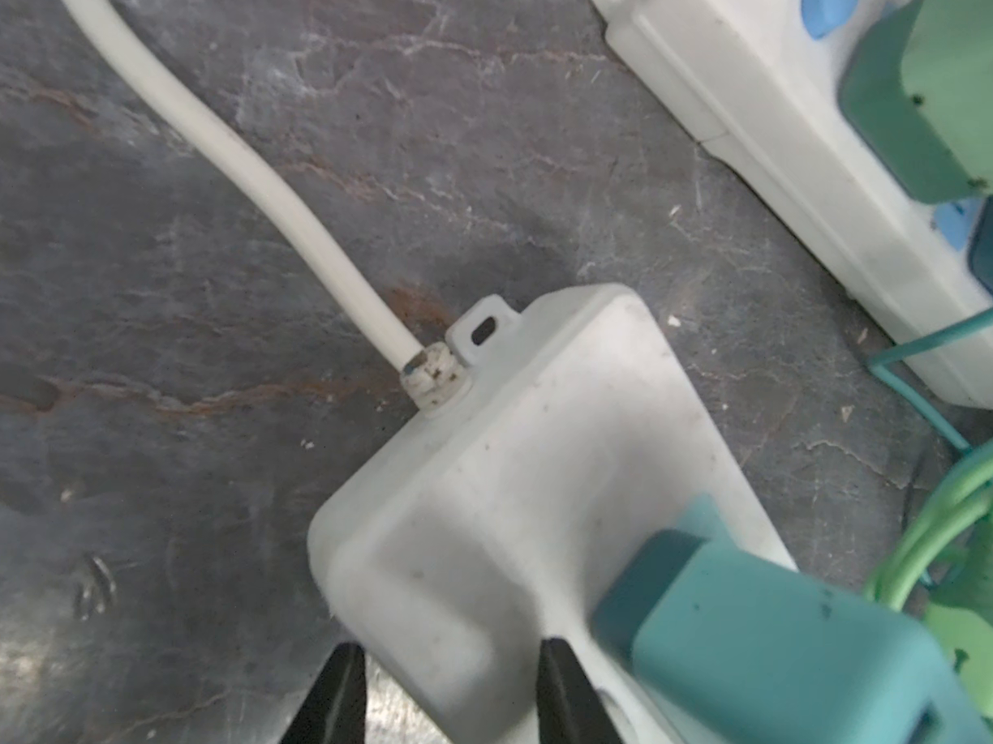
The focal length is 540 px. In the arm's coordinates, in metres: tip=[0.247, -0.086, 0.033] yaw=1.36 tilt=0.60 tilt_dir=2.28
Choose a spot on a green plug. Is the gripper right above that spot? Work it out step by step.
Green plug: at (973, 618)
Going straight down, the gripper lands at: (441, 678)
Offset right in the picture: about 0.104 m
Offset up in the picture: about 0.002 m
Picture right, in the arm's axes = (cos(yaw), sin(yaw)) = (cos(1.36), sin(1.36)) = (0.209, 0.978)
Picture up, in the arm's axes = (-sin(yaw), cos(yaw)) = (-0.978, 0.209)
Move = offset right * picture right + offset up * picture up = 0.104 * (0.209, 0.978) + 0.002 * (-0.978, 0.209) = (0.020, 0.102) m
New position = tip + move = (0.247, -0.086) + (0.020, 0.102) = (0.267, 0.016) m
Length of the move = sqrt(0.020^2 + 0.102^2) = 0.104 m
Lined up (within 0.02 m)? 0.104 >= 0.02, so no
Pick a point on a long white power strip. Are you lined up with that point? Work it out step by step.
Long white power strip: at (703, 7)
Going straight down, the gripper lands at: (441, 678)
Offset right in the picture: about 0.062 m
Offset up in the picture: about 0.122 m
Picture right, in the arm's axes = (cos(yaw), sin(yaw)) = (cos(1.36), sin(1.36)) = (0.209, 0.978)
Picture up, in the arm's axes = (-sin(yaw), cos(yaw)) = (-0.978, 0.209)
Move = offset right * picture right + offset up * picture up = 0.062 * (0.209, 0.978) + 0.122 * (-0.978, 0.209) = (-0.106, 0.086) m
New position = tip + move = (0.247, -0.086) + (-0.106, 0.086) = (0.141, 0.000) m
Length of the move = sqrt((-0.106)^2 + 0.086^2) = 0.136 m
Lined up (within 0.02 m)? 0.136 >= 0.02, so no
